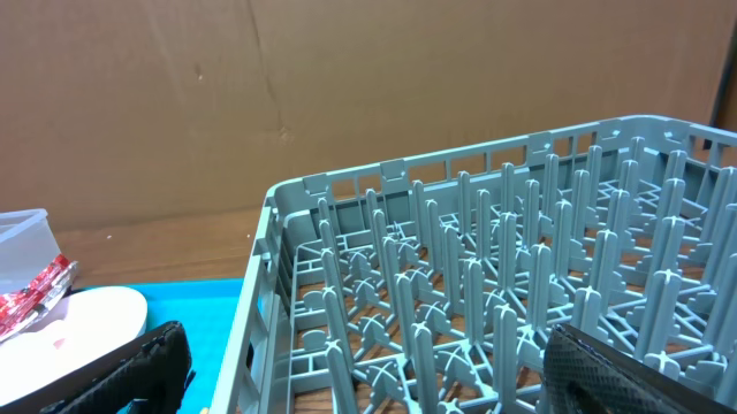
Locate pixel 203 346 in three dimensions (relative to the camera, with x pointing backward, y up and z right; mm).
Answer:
(-359, -137, -157)

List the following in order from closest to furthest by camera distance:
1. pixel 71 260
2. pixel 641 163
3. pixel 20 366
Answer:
1. pixel 20 366
2. pixel 641 163
3. pixel 71 260

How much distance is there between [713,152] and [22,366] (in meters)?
0.735

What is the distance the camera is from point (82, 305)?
43.0cm

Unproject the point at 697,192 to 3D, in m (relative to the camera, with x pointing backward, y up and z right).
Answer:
(-0.420, 0.014, 0.377)

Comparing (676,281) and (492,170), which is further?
(492,170)

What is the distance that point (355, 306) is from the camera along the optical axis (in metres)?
0.358

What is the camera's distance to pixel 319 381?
298mm

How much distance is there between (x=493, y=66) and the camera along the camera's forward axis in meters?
0.538

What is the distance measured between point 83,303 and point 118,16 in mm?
393

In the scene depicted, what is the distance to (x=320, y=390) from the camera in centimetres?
29.9

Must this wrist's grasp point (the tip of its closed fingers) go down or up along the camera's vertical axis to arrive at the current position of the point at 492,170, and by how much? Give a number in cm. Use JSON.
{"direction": "up", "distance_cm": 7.9}

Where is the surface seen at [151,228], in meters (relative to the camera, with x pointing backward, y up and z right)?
(-0.638, -0.040, -0.367)

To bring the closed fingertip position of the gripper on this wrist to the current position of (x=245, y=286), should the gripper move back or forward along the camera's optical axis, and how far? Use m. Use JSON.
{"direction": "forward", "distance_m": 0.176}

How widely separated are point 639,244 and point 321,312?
1.110 feet

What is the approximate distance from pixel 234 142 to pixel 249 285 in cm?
38.7

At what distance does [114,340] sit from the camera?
1.228 feet

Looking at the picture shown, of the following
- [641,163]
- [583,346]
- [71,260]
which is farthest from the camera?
[71,260]

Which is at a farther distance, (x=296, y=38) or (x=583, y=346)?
(x=296, y=38)

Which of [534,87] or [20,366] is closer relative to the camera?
[20,366]

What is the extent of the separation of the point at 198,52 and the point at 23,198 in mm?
438

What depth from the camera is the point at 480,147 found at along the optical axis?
0.468 metres

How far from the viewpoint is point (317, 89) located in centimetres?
56.0

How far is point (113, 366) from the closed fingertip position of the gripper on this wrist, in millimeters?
54

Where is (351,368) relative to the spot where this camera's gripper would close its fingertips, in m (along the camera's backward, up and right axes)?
(-0.196, -0.093, -0.010)

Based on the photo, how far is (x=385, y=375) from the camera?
26.5cm

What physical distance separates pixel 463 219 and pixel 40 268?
1.755ft
